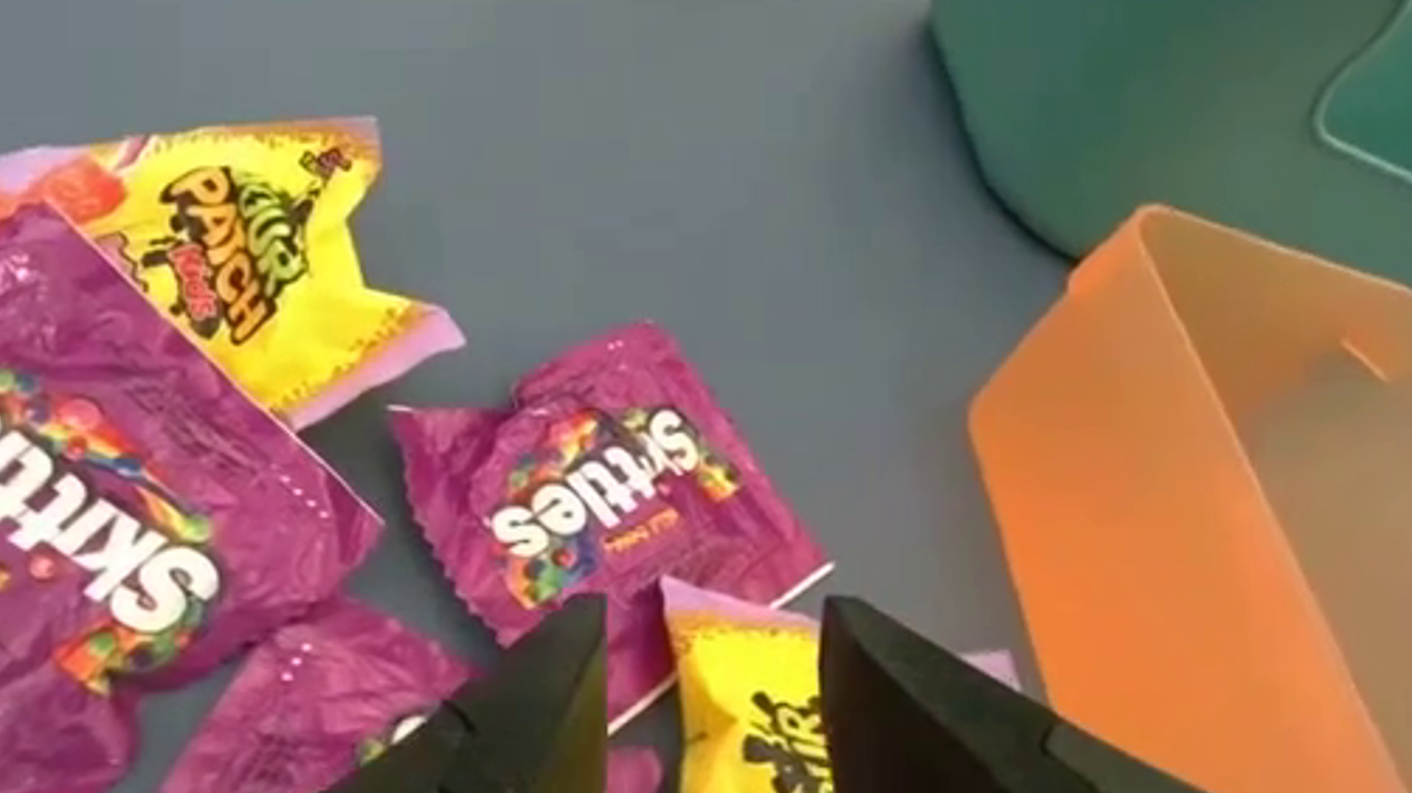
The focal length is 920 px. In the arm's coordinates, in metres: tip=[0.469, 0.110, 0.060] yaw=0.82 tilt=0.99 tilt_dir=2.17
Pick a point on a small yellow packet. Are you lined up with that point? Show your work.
Small yellow packet: at (749, 760)
Where the gripper would land if lowered vertically: (579, 770)
Gap right in the image ≈ 0.024 m
Gap up in the image ≈ -0.001 m
Image right, in the arm's axes = (cos(yaw), sin(yaw)) = (cos(0.82), sin(0.82)) = (0.682, 0.731)
Image up, in the arm's axes = (-sin(yaw), cos(yaw)) = (-0.731, 0.682)
Move = gap right * image right + gap up * image up = 0.024 * (0.682, 0.731) + (-0.001) * (-0.731, 0.682) = (0.017, 0.017) m
Target = tip + move = (0.469, 0.110) + (0.017, 0.017) = (0.486, 0.127) m
Distance to move = sqrt(0.017^2 + 0.017^2) = 0.024 m
Lined up (within 0.02 m)? 0.024 >= 0.02, so no
